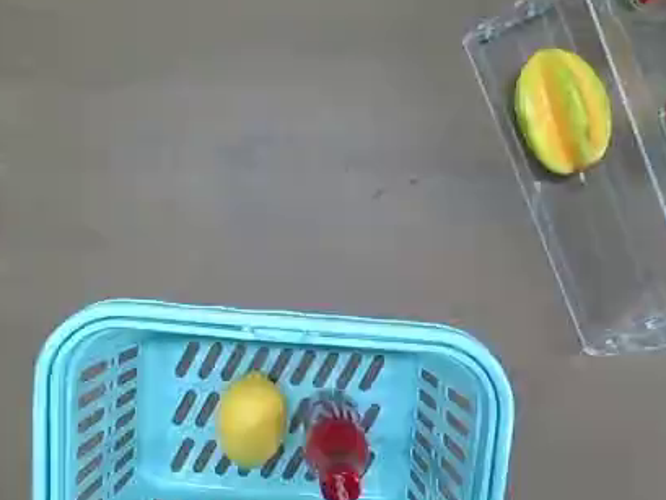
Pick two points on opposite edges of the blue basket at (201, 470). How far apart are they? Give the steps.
Real size ~ 31.9 cm
Endpoints: (34, 458), (503, 494)
Size in the image = sqrt((503 - 34)**2 + (494 - 458)**2) = 470 px
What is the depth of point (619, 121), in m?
0.56
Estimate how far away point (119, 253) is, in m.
0.58
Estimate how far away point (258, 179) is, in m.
0.57
